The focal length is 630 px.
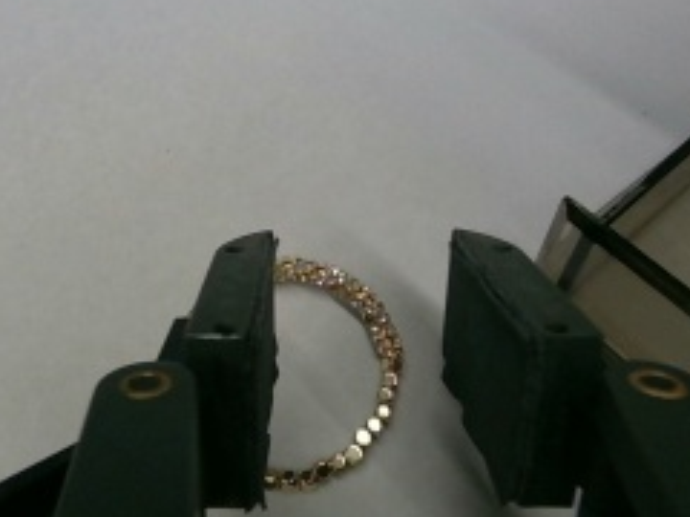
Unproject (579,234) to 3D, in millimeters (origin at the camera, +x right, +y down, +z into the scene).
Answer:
(36, -4, 98)

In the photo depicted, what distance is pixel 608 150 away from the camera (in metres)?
0.139

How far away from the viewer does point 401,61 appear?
15.4cm

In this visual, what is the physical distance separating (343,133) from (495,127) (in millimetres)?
35

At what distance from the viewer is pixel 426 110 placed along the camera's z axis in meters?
0.147

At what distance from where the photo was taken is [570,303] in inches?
2.96

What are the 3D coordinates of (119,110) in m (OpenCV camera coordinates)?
(-0.057, -0.037, 0.152)

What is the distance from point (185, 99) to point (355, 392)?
3.34 inches

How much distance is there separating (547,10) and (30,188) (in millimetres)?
135

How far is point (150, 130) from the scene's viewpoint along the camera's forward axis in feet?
0.489

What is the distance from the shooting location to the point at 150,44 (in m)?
0.163

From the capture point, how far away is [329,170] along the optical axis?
0.140 metres

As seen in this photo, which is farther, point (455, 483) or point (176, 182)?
point (176, 182)

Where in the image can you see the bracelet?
(360, 371)

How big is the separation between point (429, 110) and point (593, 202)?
4.2 centimetres

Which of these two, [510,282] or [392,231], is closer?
[510,282]

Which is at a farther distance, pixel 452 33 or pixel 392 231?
pixel 452 33

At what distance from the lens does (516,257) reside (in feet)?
0.287
